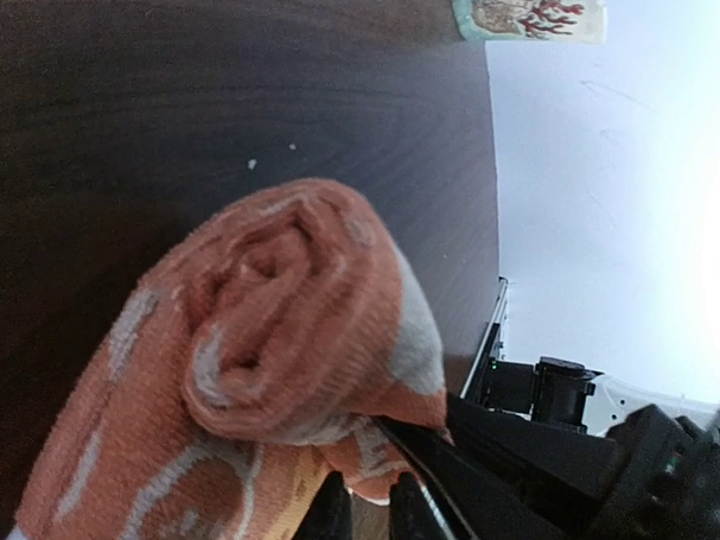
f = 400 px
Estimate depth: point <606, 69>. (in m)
0.435 m
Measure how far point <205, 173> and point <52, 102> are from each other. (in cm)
4.7 cm
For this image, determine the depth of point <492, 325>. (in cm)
53.1 cm
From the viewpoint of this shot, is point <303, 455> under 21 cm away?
Yep
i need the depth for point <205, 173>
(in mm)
101 mm
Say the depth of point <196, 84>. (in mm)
94 mm
